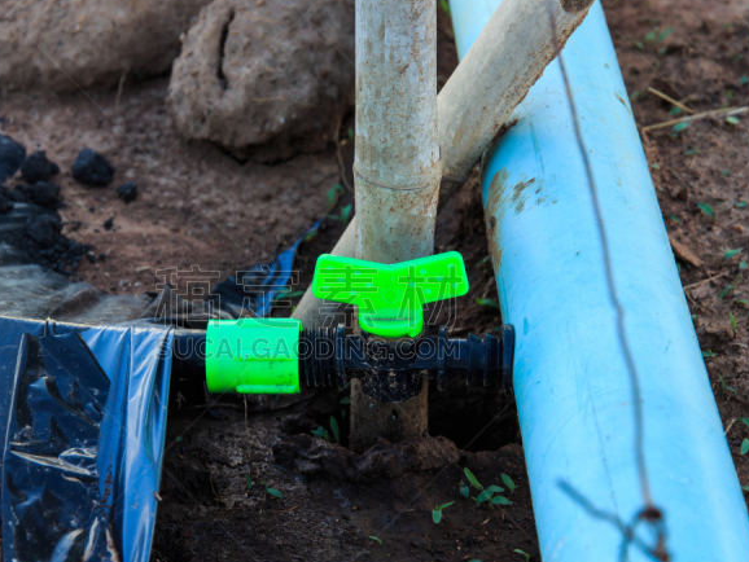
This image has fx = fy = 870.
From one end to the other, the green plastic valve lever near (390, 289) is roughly 4.8 centimetres.
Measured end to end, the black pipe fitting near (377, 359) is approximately 10.7 centimetres.
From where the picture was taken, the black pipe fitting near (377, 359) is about 27.5 centimetres away.
